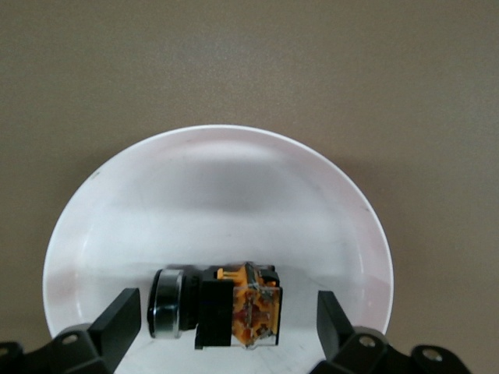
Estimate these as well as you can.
How far would my fingertips travel in a straight line to get to the switch at column 234, row 313? Tell me briefly.
1.2 centimeters from the fingertips.
